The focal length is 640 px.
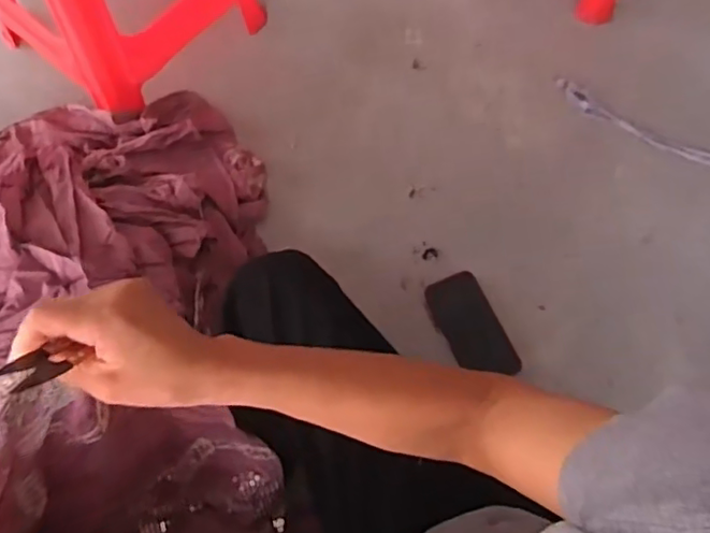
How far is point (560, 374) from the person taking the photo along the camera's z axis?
91.6cm

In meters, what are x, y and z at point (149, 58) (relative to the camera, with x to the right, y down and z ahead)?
(-0.306, -0.310, 0.948)

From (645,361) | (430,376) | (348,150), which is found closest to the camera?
(430,376)

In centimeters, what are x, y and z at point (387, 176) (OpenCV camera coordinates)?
(5.1, -14.2, 102.6)

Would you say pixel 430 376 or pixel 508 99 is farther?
pixel 508 99

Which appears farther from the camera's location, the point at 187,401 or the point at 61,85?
the point at 61,85

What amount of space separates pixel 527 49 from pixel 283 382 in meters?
0.891

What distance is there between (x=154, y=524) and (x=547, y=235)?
0.679 metres

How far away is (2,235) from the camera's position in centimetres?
70.7

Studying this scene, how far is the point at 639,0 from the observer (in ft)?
3.860

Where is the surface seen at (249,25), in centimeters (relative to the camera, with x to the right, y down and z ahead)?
(-18.1, -41.4, 109.9)

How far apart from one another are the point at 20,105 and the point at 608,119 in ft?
3.169

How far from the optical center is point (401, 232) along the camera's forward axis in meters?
0.989

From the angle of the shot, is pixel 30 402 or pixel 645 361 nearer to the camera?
pixel 30 402

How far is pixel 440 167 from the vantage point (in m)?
1.025

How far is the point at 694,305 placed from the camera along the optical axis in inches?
37.70

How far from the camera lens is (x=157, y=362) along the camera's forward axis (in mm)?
369

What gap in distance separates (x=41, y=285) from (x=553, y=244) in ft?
2.340

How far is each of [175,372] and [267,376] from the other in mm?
62

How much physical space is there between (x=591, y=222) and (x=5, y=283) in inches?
31.87

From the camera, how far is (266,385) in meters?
0.409

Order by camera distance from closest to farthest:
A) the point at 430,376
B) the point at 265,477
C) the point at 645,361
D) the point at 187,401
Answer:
the point at 187,401
the point at 430,376
the point at 265,477
the point at 645,361

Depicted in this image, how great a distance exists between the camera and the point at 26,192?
2.534ft
